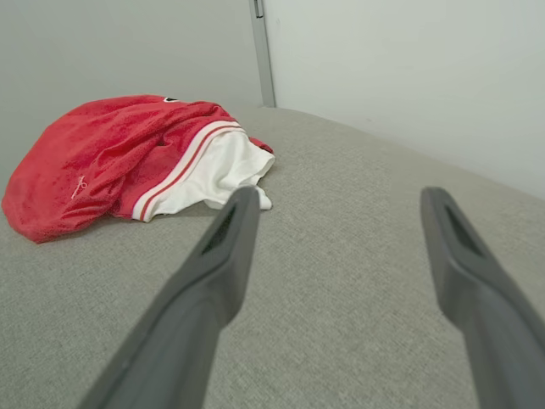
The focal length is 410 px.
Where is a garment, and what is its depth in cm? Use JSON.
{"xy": [142, 155], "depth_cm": 40.0}
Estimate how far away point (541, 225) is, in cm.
37.3
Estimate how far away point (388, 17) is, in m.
0.641
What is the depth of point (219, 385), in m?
0.240
